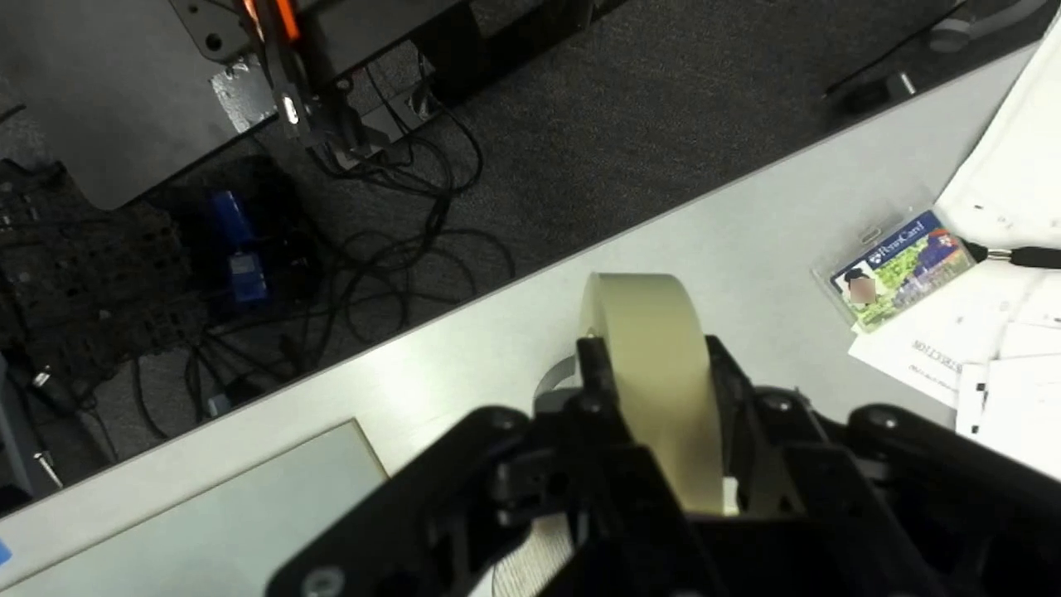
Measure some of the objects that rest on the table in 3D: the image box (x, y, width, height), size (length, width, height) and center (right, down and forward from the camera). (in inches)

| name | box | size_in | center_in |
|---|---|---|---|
| ID card | [830, 211, 146, 121] | [3.6, 2.2, 0.6] | [11.1, -0.8, 18.4] |

